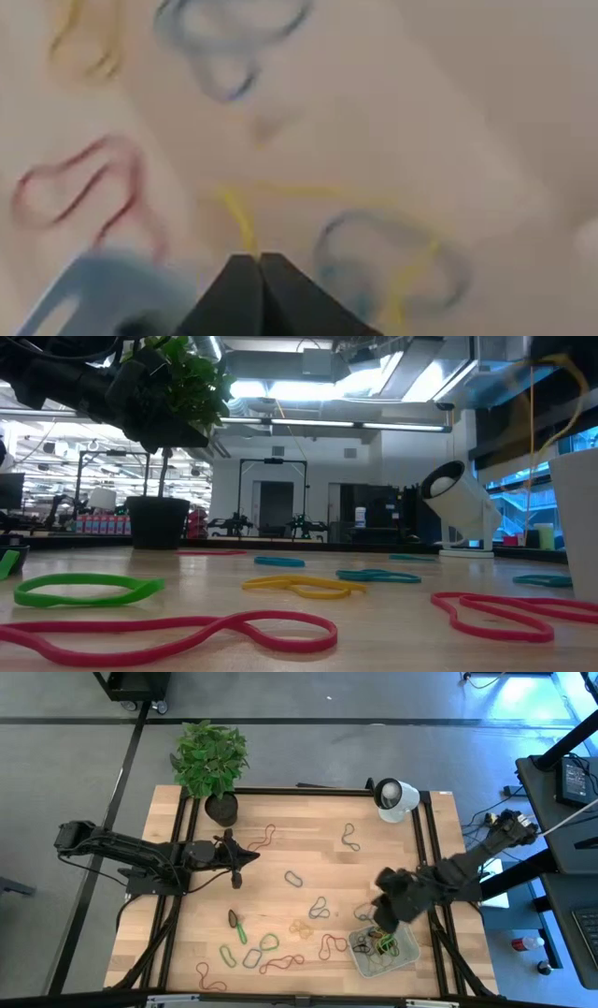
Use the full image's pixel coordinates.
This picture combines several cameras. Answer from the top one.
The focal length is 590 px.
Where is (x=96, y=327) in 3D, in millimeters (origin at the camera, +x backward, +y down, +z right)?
(-286, 82, -104)

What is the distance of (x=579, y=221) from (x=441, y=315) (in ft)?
0.24

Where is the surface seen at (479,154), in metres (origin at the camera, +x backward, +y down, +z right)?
(-0.292, -0.006, 0.082)

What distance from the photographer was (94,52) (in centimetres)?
32.9

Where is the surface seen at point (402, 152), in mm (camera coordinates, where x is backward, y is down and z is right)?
(-297, -8, 48)

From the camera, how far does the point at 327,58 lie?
1.013 feet

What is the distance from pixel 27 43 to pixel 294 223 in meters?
0.20

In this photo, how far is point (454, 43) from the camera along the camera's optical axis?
0.30m

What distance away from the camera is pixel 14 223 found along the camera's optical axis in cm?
32.4

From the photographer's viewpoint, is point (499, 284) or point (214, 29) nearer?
point (499, 284)

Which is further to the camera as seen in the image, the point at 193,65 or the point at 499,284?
the point at 193,65

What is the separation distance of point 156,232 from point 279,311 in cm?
24.1

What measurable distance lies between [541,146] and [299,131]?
11.0 cm

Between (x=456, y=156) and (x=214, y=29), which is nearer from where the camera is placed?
(x=456, y=156)

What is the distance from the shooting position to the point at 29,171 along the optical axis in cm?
32.7

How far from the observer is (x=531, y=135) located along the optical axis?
29.0 centimetres

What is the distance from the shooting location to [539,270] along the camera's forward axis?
11.07 inches

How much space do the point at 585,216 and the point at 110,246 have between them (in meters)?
0.23

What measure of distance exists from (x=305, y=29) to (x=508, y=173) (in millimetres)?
121

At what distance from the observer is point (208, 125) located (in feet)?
1.03

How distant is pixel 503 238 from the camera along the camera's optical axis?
0.936 feet
